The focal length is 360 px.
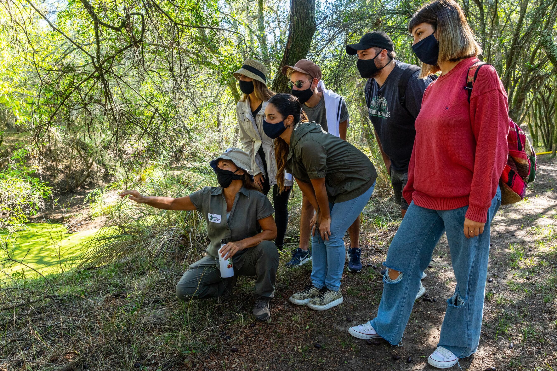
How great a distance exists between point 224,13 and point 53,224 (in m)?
7.25

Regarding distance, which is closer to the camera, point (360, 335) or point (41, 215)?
point (360, 335)

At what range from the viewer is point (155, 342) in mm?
2441

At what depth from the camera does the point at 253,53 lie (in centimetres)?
524

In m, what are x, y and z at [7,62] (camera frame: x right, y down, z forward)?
(-6.41, -2.93, 8.38)

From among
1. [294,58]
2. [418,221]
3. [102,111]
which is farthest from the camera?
[294,58]

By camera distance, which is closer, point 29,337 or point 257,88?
point 29,337

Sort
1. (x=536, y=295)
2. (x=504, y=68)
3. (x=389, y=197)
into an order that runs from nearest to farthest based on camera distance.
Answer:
(x=536, y=295) < (x=389, y=197) < (x=504, y=68)

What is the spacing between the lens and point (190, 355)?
2363mm

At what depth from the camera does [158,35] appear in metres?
3.72

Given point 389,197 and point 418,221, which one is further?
point 389,197

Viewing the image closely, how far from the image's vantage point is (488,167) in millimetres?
1752

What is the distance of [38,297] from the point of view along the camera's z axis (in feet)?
9.77

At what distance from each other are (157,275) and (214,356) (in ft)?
3.94

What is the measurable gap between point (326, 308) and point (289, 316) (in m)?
0.30

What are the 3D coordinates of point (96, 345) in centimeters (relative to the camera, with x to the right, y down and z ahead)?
(-122, 107, 235)

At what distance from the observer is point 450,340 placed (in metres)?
2.13

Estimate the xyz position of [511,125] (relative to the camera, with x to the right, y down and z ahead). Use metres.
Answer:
(1.20, -0.31, 1.88)

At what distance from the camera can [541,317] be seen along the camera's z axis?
8.43ft

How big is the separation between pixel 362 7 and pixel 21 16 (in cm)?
509

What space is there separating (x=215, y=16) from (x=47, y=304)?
4.13 m

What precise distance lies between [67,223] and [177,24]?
8.11 metres

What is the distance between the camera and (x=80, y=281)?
145 inches
